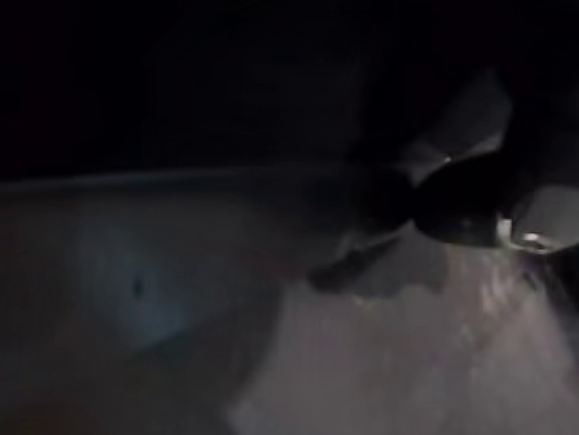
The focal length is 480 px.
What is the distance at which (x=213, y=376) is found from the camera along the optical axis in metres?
0.071

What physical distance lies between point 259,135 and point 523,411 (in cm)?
10.3

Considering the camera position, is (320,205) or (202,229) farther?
(320,205)

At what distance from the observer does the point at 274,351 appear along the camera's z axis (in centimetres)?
8.2

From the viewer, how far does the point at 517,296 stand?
0.158 metres

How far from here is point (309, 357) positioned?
0.087 m

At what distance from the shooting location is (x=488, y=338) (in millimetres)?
135

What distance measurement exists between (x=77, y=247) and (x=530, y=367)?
5.23 inches

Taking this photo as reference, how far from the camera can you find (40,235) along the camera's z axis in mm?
61

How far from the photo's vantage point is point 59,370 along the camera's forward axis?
5.6 centimetres

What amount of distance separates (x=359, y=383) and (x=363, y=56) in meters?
0.059

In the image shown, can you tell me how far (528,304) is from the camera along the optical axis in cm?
16.2

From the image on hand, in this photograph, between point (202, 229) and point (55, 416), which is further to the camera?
point (202, 229)

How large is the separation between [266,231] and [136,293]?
0.030 m

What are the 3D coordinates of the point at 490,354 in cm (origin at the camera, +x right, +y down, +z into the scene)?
(5.3, 3.7, 13.2)

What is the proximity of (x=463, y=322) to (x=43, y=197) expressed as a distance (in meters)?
0.107

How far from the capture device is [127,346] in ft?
0.208

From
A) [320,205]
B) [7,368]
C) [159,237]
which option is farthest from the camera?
[320,205]

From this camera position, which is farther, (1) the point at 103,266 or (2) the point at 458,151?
(2) the point at 458,151

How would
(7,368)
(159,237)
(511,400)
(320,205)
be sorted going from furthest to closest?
(511,400) → (320,205) → (159,237) → (7,368)

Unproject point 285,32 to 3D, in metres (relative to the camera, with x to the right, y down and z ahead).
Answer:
(-0.001, -0.026, 0.073)

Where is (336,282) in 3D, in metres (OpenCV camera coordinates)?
(0.009, 0.013, 0.100)
